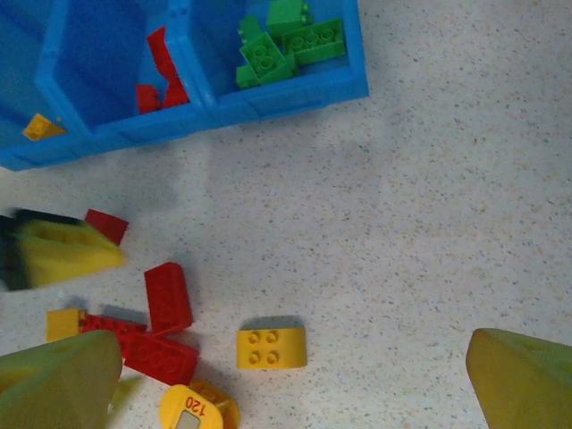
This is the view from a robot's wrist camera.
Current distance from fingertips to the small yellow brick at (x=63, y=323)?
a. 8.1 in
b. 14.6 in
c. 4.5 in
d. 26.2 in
b. 14.6 in
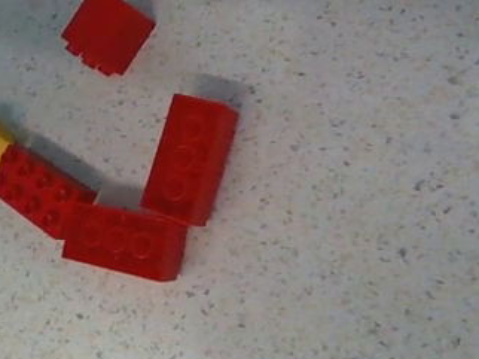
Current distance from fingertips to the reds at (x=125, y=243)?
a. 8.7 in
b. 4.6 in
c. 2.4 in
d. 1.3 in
a. 8.7 in
